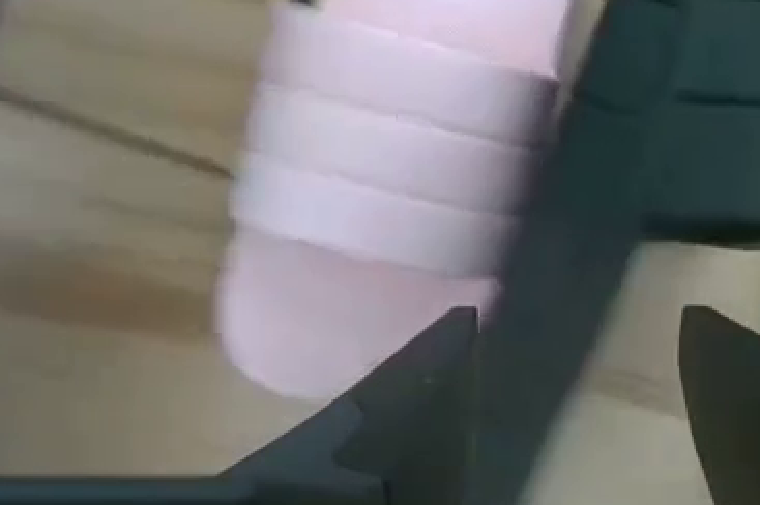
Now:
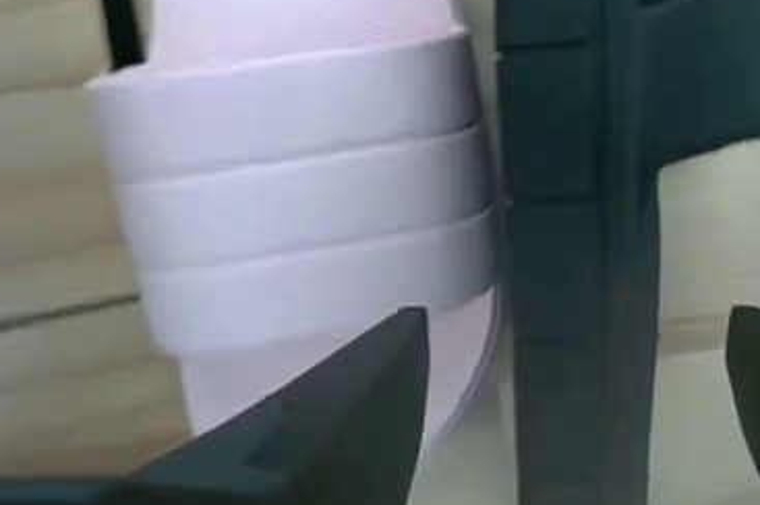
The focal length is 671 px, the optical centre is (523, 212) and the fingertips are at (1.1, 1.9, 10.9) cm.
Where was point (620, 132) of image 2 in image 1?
[629, 190]
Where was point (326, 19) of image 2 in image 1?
[455, 24]
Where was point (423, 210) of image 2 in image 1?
[472, 195]
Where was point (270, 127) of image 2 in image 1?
[387, 87]
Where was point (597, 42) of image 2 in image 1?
[641, 114]
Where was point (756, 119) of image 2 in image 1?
[727, 211]
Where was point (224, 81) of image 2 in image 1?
[369, 41]
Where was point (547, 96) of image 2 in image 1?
[593, 143]
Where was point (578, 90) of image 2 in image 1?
[616, 146]
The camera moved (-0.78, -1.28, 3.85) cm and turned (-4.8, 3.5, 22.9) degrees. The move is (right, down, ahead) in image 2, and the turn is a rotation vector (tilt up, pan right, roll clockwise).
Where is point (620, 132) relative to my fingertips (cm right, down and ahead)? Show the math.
In image 1: (629, 190)
Lens distortion: small
Corrected for the turn = (629, 190) rotated by (4.8, -3.5, -22.9) degrees = (561, 104)
Parallax in x = 561 - 620 = -59 px
Pixels from centre = 561 - 523 = 38 px
Depth = (focal length * move right - pixels from centre * move ahead) / parallax = (671 * (-0.78) - 38 * 3.85) / (-59) = (-523.38 - 146.3) / (-59) = -669.68 / (-59) = 11.4 cm
Right of the camera = (x - centre x) * depth / focal length = (620 - 523) * 11.4 / 671 = 1.6 cm
Down from the camera = (y - centre y) * depth / focal length = (132 - 212) * 11.4 / 671 = -1.4 cm
Offset = (right, down, depth) - fingertips = (1.6, -1.4, 11.4) - (1.1, 1.9, 10.9) = (0.5, -3.3, 0.5) cm
Between the fingers? no
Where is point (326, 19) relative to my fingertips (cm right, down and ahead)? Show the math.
In image 1: (455, 24)
Lens distortion: small
Corrected for the turn = (455, 24) rotated by (4.8, -3.5, -22.9) degrees = (330, 12)
Parallax in y = 12 - 19 = -7 px, too small to triangulate
Depth by eye: about 18.8 cm
Right of the camera = (x - centre x) * depth / focal length = (326 - 523) * 18.8 / 671 = -5.5 cm
Down from the camera = (y - centre y) * depth / focal length = (19 - 212) * 18.8 / 671 = -5.4 cm
Offset = (right, down, depth) - fingertips = (-5.5, -5.4, 18.8) - (1.1, 1.9, 10.9) = (-6.6, -7.3, 7.9) cm
Between the fingers? no
